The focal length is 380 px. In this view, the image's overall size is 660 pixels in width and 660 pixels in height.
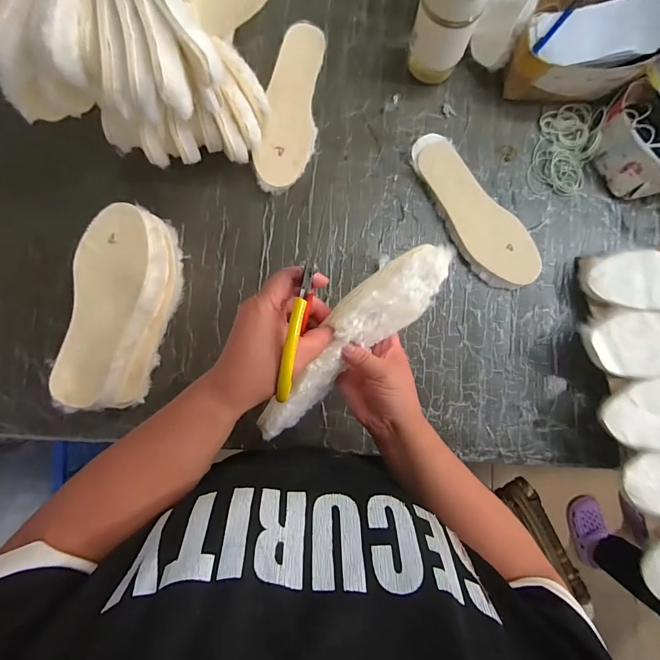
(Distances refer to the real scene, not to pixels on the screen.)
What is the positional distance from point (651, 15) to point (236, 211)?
632 mm

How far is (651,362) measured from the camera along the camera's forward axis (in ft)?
1.621

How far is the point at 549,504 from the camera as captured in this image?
50.50 inches

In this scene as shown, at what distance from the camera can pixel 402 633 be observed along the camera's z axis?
0.214 metres

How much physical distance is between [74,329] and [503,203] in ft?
2.038

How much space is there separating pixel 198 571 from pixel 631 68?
769mm

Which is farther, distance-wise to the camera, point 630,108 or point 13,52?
point 630,108

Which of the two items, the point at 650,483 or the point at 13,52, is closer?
the point at 13,52

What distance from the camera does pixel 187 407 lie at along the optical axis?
1.024 ft

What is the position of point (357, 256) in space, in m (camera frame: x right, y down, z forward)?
(0.043, -0.113, 0.575)

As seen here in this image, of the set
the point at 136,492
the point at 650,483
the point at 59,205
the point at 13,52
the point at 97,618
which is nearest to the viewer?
the point at 97,618

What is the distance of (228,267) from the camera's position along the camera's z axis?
57.1 centimetres

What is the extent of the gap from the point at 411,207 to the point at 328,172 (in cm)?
14.0

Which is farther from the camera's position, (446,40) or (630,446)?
(446,40)

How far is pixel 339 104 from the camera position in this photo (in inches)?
23.26

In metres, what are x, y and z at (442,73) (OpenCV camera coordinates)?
(0.178, -0.405, 0.590)

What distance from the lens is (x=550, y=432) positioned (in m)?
0.540

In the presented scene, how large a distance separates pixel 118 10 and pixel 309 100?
0.282 m

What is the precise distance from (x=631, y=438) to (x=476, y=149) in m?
0.466

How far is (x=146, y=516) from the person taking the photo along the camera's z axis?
295mm

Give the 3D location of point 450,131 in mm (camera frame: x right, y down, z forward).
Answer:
(191, -313, 590)

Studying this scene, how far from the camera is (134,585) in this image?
22.5 centimetres

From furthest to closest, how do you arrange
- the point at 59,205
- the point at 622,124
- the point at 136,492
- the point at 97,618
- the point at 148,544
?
the point at 59,205, the point at 622,124, the point at 136,492, the point at 148,544, the point at 97,618
